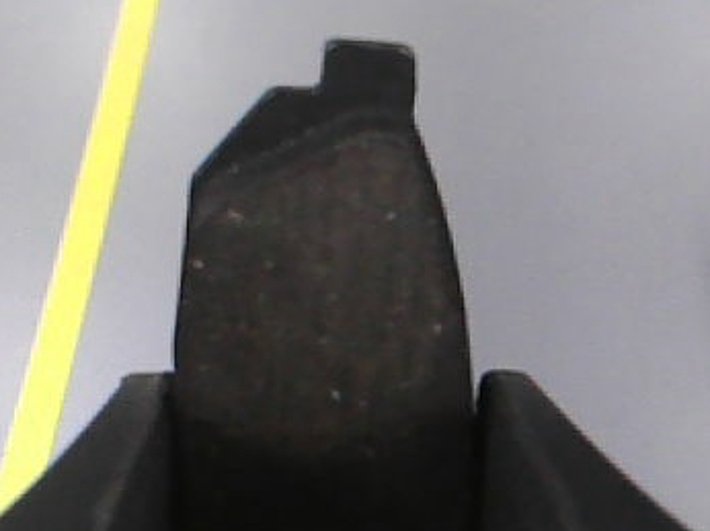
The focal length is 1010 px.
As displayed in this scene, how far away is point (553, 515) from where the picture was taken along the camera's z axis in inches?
3.62

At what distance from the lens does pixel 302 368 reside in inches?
4.54

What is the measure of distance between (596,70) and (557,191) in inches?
9.24

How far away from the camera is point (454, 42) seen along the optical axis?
1530mm

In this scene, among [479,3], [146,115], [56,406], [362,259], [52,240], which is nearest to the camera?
[362,259]

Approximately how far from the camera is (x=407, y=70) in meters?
0.132

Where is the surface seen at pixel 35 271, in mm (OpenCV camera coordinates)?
(-411, 8, 1306)

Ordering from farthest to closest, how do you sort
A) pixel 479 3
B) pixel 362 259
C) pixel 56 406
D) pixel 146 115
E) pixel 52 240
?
pixel 479 3
pixel 146 115
pixel 52 240
pixel 56 406
pixel 362 259

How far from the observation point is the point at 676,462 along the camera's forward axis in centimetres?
119.8

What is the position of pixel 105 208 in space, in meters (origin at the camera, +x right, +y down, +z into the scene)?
(-0.336, -0.077, 1.360)

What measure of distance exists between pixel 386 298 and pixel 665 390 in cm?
119.4

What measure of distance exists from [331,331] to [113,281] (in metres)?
1.227

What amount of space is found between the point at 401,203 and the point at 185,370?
31 mm

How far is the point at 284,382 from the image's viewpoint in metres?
0.115

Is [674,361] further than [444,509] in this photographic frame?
Yes

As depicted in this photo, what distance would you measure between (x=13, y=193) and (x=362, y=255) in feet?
4.405

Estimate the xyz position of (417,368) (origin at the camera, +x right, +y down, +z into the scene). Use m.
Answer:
(0.007, 0.012, 0.116)

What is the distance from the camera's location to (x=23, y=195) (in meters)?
1.368

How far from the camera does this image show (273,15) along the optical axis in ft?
5.090

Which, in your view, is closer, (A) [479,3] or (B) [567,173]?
(B) [567,173]

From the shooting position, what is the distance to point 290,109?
12.6cm

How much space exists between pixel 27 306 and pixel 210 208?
1.226 metres
